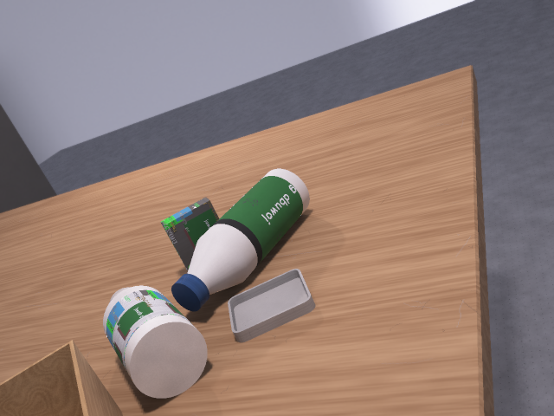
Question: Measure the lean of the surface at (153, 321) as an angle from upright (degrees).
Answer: 80 deg

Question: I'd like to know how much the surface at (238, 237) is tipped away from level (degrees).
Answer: 54 deg

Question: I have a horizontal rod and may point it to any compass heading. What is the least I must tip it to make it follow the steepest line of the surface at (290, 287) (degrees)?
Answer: 0 deg

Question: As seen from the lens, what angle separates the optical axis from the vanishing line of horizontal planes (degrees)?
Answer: 22 deg

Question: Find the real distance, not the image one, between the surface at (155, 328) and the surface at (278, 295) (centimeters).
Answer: 12 centimetres

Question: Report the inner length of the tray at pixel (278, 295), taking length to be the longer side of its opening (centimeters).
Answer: 6 centimetres

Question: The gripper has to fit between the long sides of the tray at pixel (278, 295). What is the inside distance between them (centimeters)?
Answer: 5 centimetres

